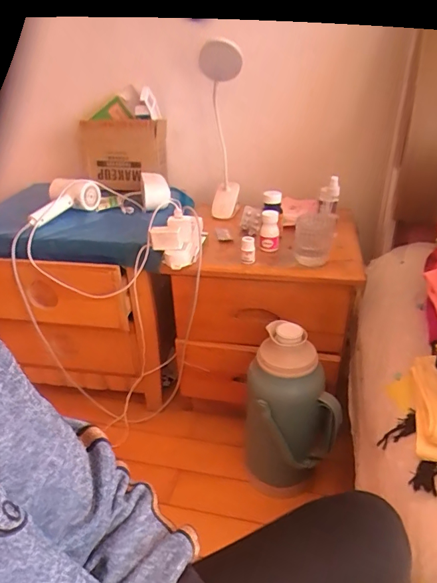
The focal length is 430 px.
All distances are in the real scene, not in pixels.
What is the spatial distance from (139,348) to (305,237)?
477 mm

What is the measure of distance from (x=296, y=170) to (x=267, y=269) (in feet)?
1.27

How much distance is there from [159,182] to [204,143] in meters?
0.16

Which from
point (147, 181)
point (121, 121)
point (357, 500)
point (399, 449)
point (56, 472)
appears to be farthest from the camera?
point (121, 121)

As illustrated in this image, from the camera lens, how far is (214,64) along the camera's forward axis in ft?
3.09

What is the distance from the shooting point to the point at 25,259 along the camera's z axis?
922 mm

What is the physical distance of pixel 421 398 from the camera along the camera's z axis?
61.6 centimetres

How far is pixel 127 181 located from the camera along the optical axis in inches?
46.53

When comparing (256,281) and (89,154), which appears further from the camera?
(89,154)

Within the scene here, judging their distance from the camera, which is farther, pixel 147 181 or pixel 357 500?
pixel 147 181

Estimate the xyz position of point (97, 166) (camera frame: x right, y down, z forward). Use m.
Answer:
(-0.329, -0.341, 1.183)

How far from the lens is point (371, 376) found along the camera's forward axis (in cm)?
77.4

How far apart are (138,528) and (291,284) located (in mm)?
595

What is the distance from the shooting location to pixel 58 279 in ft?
3.08

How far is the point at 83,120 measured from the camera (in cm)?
116.5

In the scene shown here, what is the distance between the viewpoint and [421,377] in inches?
25.30

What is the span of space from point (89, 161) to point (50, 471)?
1.04 m

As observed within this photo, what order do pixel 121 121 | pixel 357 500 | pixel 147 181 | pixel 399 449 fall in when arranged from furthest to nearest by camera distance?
pixel 121 121, pixel 147 181, pixel 399 449, pixel 357 500

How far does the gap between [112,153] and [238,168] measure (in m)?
0.42

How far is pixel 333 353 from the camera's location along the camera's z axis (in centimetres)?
92.9

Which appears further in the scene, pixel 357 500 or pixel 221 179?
pixel 221 179

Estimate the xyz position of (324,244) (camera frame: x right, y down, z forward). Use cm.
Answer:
(21.4, -9.6, 87.5)

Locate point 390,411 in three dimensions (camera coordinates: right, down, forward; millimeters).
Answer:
(266, 186, 672)
